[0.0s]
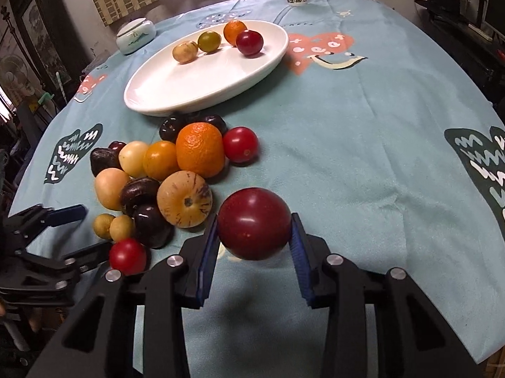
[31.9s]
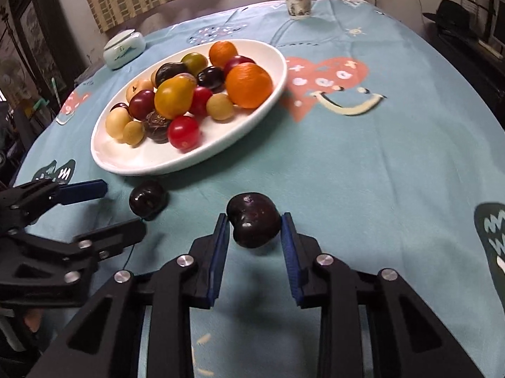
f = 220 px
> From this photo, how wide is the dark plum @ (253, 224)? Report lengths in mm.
26 mm.
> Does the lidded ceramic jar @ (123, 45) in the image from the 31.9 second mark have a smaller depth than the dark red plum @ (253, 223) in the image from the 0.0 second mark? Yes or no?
No.
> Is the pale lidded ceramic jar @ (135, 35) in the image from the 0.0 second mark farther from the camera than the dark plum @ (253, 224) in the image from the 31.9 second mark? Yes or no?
Yes.
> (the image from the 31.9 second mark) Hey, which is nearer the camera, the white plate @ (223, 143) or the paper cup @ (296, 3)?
The white plate.
